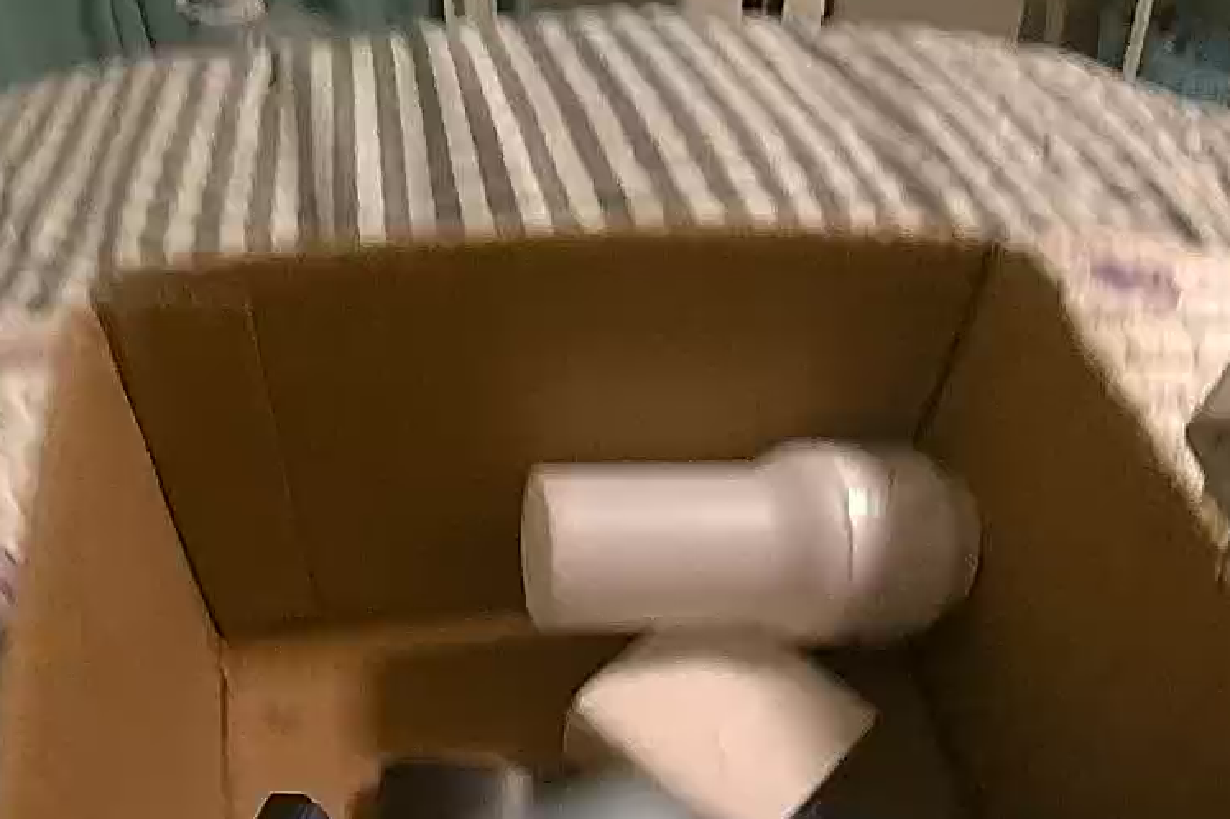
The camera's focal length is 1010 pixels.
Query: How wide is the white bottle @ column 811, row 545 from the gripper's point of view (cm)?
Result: 3.4
